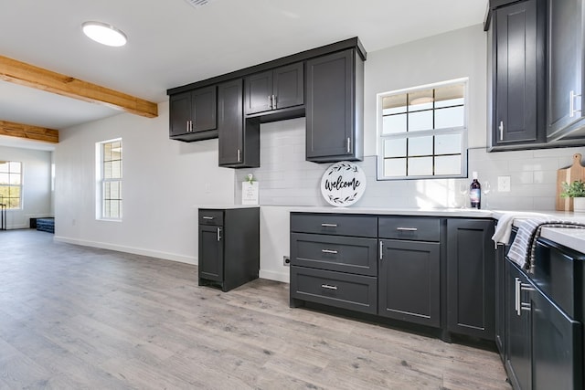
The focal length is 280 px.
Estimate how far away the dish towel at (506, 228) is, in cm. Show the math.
Edges: (492, 214), (548, 215)
True size: about 28.3 cm
Size in the image = sqrt((548 - 492)^2 + (215 - 214)^2) = 56 px
Distance from the camera = focal length * true size / size in the image = 280 * 28.3 / 56 = 141.5 cm
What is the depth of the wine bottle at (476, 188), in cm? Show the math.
Edges: (475, 171), (475, 208)
True size: about 30.7 cm
Size in the image = 208 - 171 = 37 px
Distance from the camera = focal length * true size / size in the image = 280 * 30.7 / 37 = 232.3 cm
